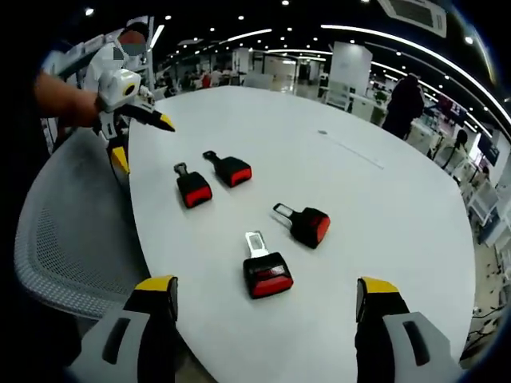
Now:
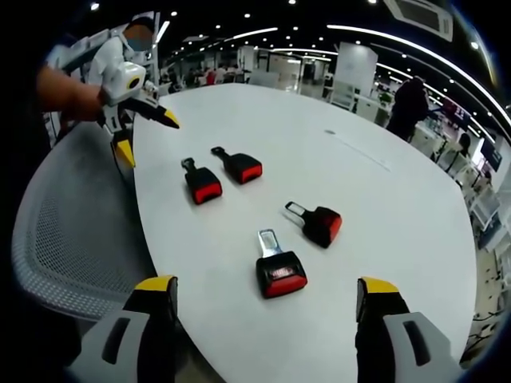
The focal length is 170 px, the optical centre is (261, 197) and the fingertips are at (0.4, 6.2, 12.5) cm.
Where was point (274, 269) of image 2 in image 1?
[261, 270]
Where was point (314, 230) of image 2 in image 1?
[301, 231]
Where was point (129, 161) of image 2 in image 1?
[124, 168]
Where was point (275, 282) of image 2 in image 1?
[261, 283]
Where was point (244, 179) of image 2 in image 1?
[234, 182]
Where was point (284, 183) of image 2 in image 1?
[274, 185]
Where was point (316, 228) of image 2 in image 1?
[303, 229]
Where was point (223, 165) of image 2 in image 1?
[214, 169]
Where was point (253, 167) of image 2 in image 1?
[243, 171]
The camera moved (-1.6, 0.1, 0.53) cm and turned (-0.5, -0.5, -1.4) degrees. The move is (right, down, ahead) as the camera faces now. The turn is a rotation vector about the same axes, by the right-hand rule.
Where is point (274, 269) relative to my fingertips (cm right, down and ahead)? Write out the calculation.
In image 1: (261, 270)
Lens distortion: too large to triangulate
Depth by eye ≈ 17.3 cm
Right of the camera ≈ 1.5 cm
Down from the camera ≈ 7.8 cm
From the fingertips = (right, down, depth) - fingertips = (1.5, 7.8, 17.3) - (0.4, 6.2, 12.5) = (1.1, 1.6, 4.8) cm
If I closed now, would that point be between the fingertips? no
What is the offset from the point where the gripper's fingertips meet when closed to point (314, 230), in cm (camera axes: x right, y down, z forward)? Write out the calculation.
In image 1: (301, 231)
Lens distortion: too large to triangulate
Depth by eye ≈ 22.2 cm
Right of the camera ≈ 7.4 cm
Down from the camera ≈ 4.5 cm
From the fingertips = (right, down, depth) - fingertips = (7.4, 4.5, 22.2) - (0.4, 6.2, 12.5) = (7.0, -1.7, 9.7) cm
If I closed now, would that point be between the fingertips? no
